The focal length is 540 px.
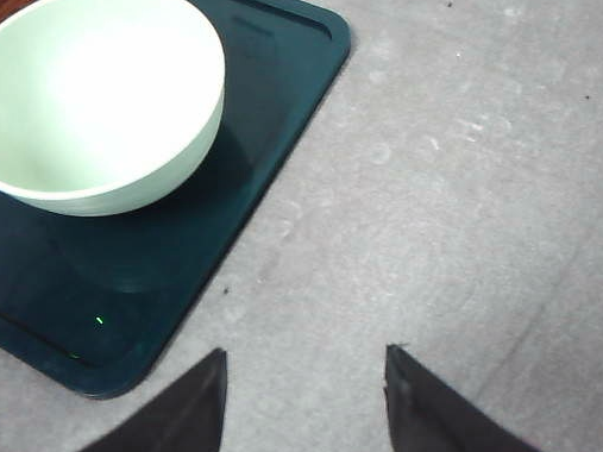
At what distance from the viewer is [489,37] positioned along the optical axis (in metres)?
0.346

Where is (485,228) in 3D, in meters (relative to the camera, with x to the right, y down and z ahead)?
(0.098, 0.002, 0.285)

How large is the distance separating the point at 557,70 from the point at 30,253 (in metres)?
0.322

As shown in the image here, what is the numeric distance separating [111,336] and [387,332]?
0.136 meters

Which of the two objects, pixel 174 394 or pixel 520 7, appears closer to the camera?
pixel 174 394

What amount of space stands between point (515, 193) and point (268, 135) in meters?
0.142

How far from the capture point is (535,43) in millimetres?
342

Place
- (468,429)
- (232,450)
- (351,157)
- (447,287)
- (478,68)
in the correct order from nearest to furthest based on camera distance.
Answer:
1. (468,429)
2. (232,450)
3. (447,287)
4. (351,157)
5. (478,68)

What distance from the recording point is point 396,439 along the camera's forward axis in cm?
11.0

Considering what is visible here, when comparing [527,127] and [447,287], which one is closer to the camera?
[447,287]

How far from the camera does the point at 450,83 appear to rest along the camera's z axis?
33.0 centimetres

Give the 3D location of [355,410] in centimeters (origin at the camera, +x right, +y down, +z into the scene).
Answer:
(2.5, 8.5, 24.7)

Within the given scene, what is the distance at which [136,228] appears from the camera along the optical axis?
292 mm

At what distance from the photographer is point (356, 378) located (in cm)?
25.3

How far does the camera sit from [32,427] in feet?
0.820

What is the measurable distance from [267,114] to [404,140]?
83mm

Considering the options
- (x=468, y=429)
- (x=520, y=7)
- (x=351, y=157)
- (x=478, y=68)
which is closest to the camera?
(x=468, y=429)

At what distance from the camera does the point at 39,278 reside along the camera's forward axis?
0.922ft

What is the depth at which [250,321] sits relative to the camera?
0.268 meters

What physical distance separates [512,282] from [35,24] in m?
0.279

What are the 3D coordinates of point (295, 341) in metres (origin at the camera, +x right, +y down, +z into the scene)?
(-0.003, 0.057, 0.263)

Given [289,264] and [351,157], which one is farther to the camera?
[351,157]

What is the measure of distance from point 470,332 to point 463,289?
22 mm
